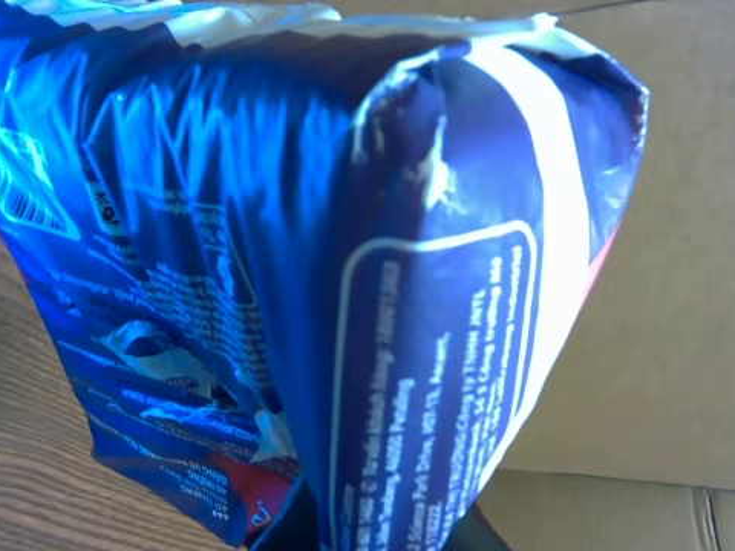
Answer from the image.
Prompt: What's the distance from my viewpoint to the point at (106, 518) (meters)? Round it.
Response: I'd estimate 0.25 meters.

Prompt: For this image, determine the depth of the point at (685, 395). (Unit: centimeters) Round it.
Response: Somewhere near 42 centimeters.

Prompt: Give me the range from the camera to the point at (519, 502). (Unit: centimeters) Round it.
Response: About 71 centimeters from the camera.

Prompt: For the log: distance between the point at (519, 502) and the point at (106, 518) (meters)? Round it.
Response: roughly 0.62 meters

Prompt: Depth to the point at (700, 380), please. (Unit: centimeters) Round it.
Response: I'd estimate 38 centimeters.

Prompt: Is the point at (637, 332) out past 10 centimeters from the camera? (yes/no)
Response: yes

